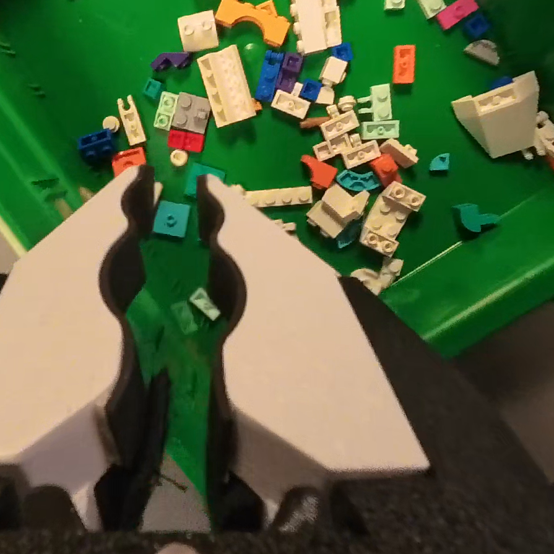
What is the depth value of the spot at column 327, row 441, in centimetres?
Approx. 7.2 centimetres.
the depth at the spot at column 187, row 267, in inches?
Approx. 9.7 inches.
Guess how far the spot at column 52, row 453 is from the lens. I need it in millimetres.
Approx. 63 millimetres.
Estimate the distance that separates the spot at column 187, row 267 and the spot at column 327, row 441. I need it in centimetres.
Approx. 18.4 centimetres.
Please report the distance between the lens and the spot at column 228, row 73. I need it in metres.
Approx. 0.217 metres.
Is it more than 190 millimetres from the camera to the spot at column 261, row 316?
No.
